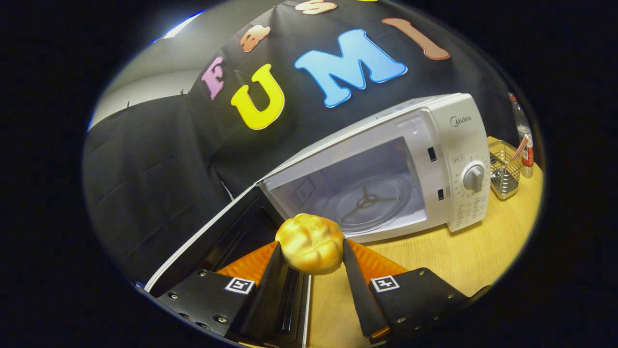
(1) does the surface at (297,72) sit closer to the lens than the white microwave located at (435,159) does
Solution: No
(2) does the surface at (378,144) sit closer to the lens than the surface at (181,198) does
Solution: Yes
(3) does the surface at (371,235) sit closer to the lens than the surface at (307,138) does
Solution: Yes
